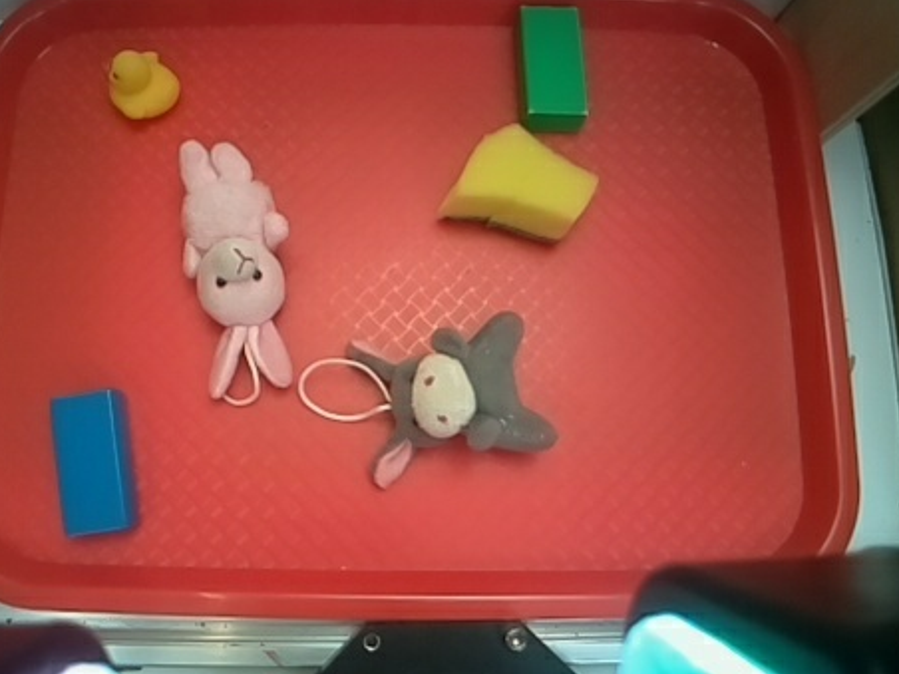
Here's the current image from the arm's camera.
Operator: For someone standing opposite the camera and facing it, is the green block near [551, 64] to their left or right of the yellow duck near [142, 84]?
Robot: left
Operator: If this photo were rotated 90 degrees clockwise, would the green block near [551, 64] end up below or above the blue block near [94, 462]?
Robot: below
Operator: Starting your eye at the blue block near [94, 462] in the image and moving it to the yellow wedge sponge near [518, 185], does your gaze move left or right?
Robot: right
Operator: Once the picture is rotated 180 degrees, which would have the larger top-origin y pixel value, the yellow duck near [142, 84] or the blue block near [94, 462]?
Robot: the yellow duck
Operator: Scanning this image left to right, as in English, would you reach the yellow duck near [142, 84] before or after the centre?
Robot: before
Operator: If the camera turned away from the red tray near [816, 311] by mistake, from which edge of the view would the red tray near [816, 311] leave, left or right?
Robot: right
